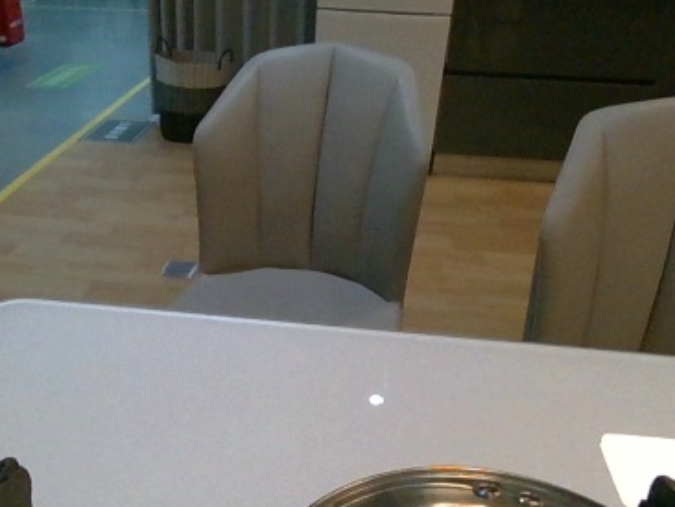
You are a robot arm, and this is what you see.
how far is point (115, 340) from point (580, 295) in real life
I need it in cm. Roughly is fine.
Just about 67 centimetres.

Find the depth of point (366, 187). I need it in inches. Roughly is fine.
About 54 inches from the camera.

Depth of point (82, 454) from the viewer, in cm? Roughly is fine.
I'd estimate 62 centimetres.

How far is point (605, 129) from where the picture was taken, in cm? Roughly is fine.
Estimated at 107 centimetres.

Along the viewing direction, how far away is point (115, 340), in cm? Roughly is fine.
80 centimetres or so.

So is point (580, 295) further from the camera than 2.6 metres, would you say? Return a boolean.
false

